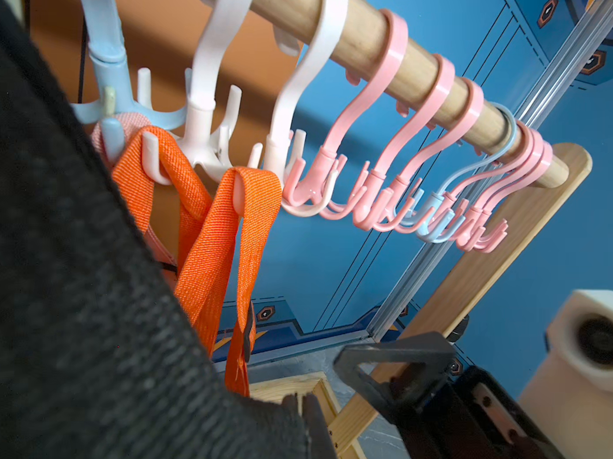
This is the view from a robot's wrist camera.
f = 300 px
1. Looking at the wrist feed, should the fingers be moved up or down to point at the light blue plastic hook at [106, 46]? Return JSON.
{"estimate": "up"}
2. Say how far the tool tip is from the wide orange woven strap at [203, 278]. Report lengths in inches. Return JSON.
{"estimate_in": 3.6}
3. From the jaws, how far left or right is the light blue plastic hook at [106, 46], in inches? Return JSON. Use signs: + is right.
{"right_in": -3.6}
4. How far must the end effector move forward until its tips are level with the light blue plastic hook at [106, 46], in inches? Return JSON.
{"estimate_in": 3.9}
